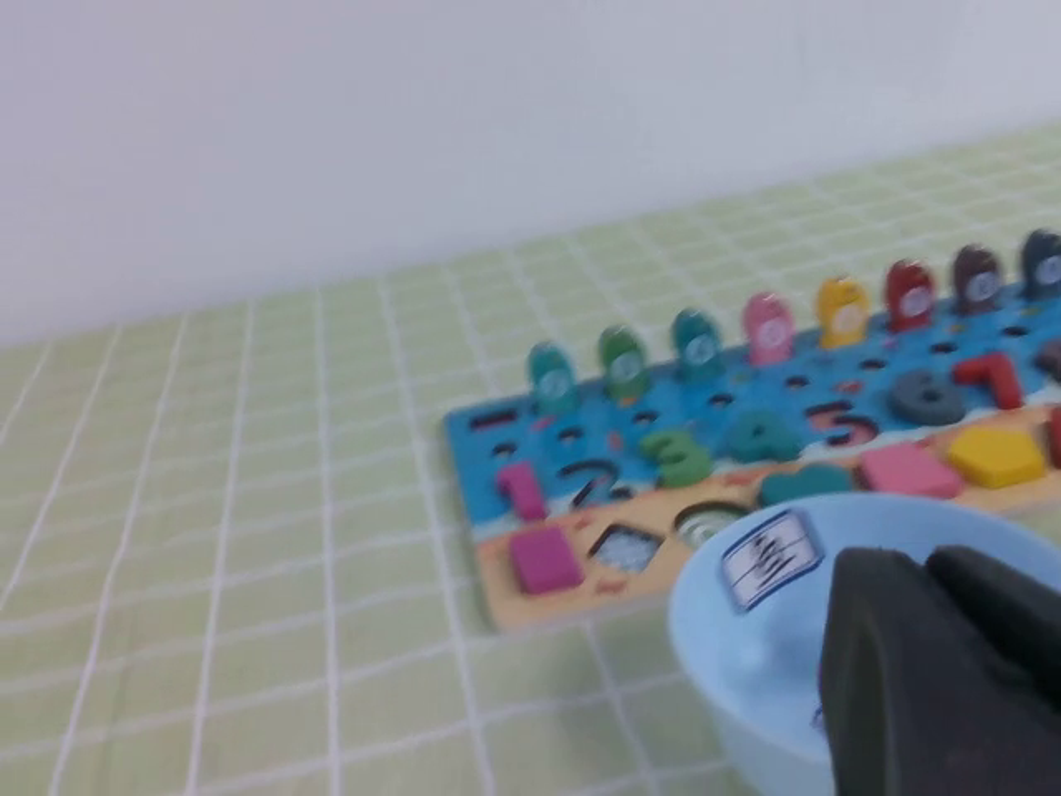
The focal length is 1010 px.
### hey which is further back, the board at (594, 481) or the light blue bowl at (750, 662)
the board

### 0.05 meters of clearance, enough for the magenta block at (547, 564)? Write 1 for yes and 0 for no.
1

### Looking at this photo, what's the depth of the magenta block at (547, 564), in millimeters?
392 millimeters

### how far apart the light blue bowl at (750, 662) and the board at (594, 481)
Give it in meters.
0.132 meters

